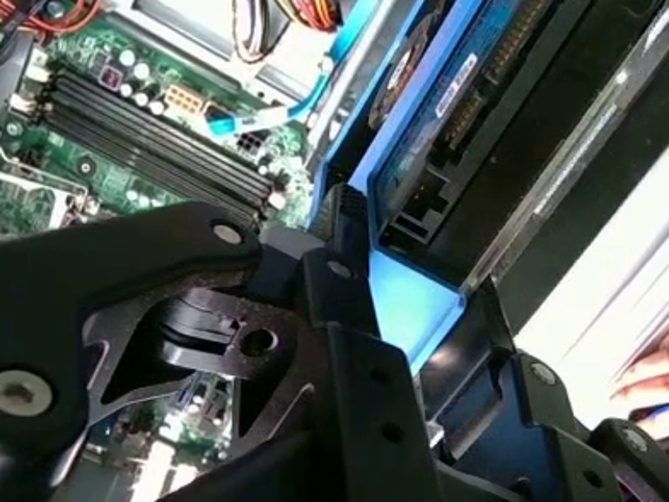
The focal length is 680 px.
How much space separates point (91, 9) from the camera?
35.3 cm

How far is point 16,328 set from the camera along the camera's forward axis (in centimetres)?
7.4

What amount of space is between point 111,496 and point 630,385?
349 millimetres

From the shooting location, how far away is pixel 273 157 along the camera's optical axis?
391 mm

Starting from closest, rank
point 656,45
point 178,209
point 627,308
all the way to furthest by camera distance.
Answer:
point 178,209 < point 656,45 < point 627,308

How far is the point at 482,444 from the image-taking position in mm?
120

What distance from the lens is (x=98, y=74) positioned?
14.84 inches

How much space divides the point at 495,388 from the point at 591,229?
0.130 metres

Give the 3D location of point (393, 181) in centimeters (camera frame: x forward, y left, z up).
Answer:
(15.6, -1.4, 1.6)

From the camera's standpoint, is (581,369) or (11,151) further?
(581,369)

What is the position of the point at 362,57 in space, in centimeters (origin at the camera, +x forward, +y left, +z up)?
(24.5, -1.0, 6.8)

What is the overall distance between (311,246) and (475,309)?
4.1cm

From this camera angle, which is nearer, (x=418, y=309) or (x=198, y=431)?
(x=418, y=309)

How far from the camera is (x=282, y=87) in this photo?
0.386 meters

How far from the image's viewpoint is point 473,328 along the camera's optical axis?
0.141 metres

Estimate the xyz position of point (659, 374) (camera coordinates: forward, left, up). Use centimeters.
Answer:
(43.4, -21.5, -8.2)

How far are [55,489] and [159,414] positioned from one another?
423mm

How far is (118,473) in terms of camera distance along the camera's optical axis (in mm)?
435

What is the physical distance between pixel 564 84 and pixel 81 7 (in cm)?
28.9

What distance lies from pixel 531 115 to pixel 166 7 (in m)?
0.285

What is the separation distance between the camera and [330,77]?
31.1 centimetres

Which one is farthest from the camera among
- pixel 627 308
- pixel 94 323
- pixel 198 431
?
pixel 198 431
